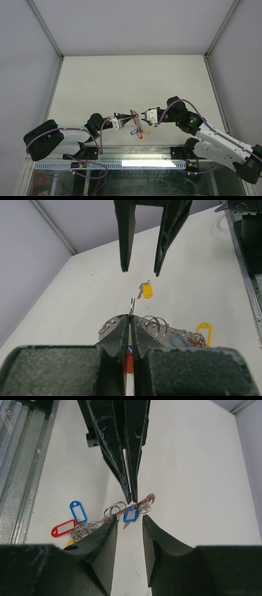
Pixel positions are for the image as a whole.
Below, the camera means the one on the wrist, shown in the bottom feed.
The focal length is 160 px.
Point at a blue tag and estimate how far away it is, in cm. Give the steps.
Pixel: (77, 511)
Edges: (73, 501), (82, 522)
Size in pixels = √((82 - 73)² + (522 - 501)²) = 23 px
Actual size ≈ 4.5 cm
Depth = focal length · actual size / size in pixels = 160 · 4.5 / 23 = 31.3 cm
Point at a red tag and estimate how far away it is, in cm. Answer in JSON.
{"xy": [64, 527], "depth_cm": 28.7}
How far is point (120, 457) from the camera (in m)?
0.163
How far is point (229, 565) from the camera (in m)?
0.032
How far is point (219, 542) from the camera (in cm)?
45.8
